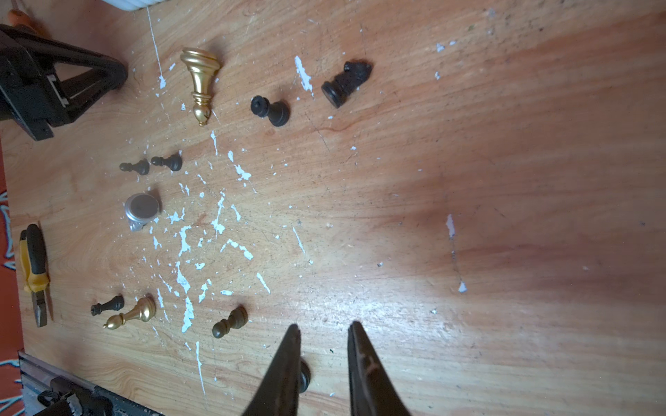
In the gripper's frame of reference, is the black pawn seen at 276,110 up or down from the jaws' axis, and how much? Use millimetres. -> Move the gripper 68 millimetres up.
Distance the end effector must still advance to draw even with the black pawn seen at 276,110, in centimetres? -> Around 11.7 centimetres forward.
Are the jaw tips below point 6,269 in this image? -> Yes.
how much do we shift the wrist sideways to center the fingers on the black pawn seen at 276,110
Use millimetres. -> From here, 37 millimetres to the left.
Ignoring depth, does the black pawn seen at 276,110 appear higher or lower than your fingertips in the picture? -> In the picture, the black pawn seen at 276,110 appears higher than the fingertips.
